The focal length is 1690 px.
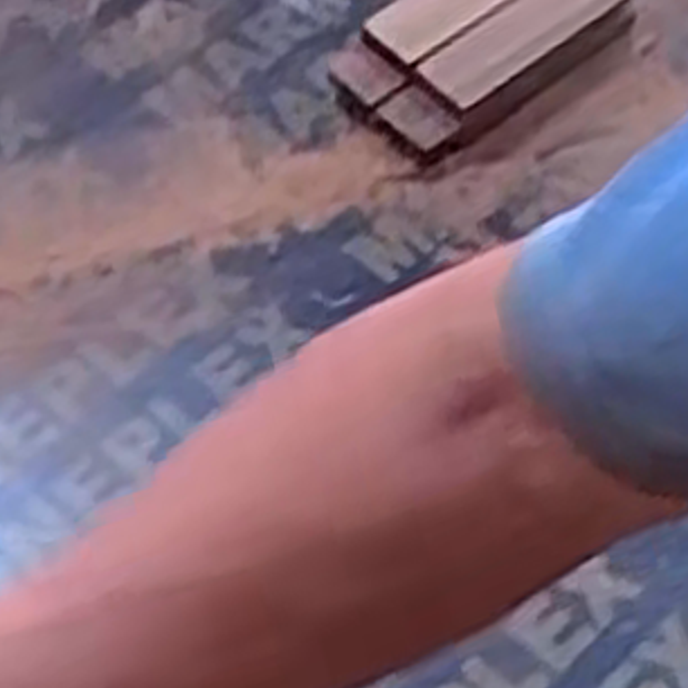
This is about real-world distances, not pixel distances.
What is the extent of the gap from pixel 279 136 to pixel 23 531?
24.6 centimetres

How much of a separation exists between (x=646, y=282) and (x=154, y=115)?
0.488m

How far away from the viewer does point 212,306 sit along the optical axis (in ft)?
2.555

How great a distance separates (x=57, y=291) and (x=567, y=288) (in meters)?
0.411

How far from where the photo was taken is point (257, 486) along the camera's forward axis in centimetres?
46.7

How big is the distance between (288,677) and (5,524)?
0.863 feet

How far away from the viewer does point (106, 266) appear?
788mm

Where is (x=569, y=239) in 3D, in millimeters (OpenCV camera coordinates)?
(55, -25, 419)

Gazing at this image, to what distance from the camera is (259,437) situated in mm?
473

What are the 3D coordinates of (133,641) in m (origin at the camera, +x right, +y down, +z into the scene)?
(-0.061, 0.086, 0.482)

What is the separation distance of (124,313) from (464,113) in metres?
0.190

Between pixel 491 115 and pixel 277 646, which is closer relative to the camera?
pixel 277 646

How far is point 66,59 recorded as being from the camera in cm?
86.7

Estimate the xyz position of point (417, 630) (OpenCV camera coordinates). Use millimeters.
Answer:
(21, 81, 473)

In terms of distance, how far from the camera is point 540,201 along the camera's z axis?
0.818 m

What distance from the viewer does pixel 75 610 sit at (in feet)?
1.593

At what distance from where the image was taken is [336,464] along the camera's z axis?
0.455 metres

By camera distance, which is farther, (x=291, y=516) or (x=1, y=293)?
(x=1, y=293)

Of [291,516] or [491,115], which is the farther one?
[491,115]

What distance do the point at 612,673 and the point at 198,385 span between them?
0.721 ft

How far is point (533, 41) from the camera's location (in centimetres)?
84.5
